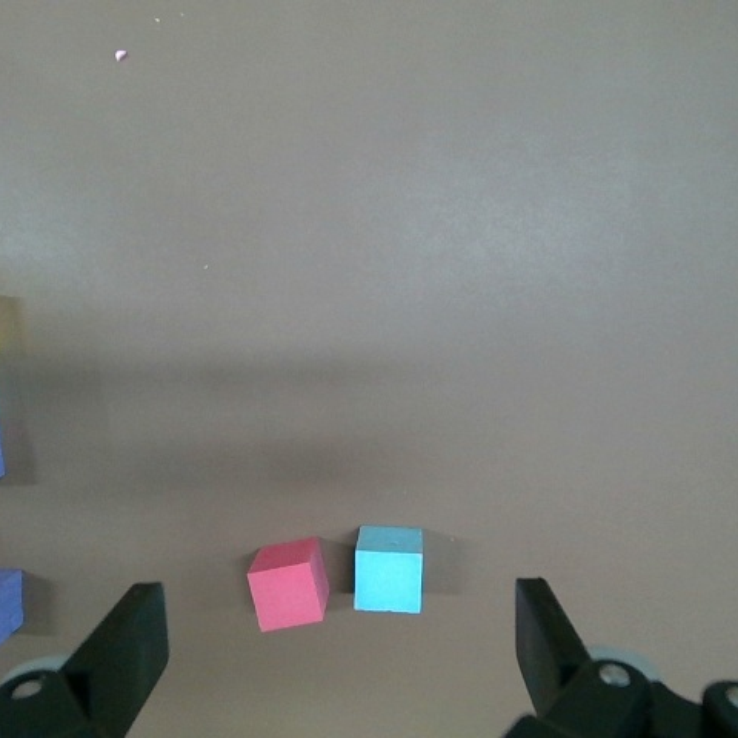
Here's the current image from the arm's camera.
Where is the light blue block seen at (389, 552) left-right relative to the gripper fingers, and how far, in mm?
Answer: Roughly 21 mm to the right.
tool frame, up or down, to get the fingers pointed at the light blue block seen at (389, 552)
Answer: The gripper should go down.
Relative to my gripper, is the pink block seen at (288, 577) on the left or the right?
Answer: Left, no doubt.
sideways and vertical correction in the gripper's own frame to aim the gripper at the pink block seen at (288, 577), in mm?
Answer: You'd move 71 mm to the left and 172 mm down.
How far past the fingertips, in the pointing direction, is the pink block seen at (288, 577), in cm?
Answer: 36.3 cm in the pointing direction.
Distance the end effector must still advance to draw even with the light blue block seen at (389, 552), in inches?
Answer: It's 14.3 in.
